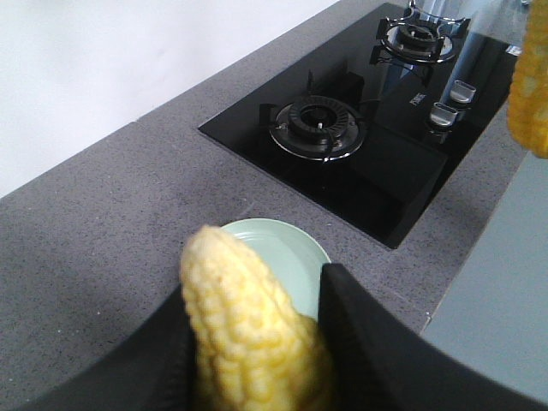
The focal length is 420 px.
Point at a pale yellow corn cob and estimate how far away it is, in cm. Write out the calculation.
Pixel: (527, 110)
Edges: (527, 21), (527, 148)
Size in the image = 148 - 21 = 127 px
Actual size ≈ 6.3 cm
Depth = focal length · actual size / size in the image = 420 · 6.3 / 127 = 20.8 cm
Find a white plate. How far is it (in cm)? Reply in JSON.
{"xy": [292, 253], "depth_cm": 59.7}
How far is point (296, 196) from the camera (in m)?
0.682
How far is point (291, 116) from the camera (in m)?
0.759
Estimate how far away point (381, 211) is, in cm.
66.1
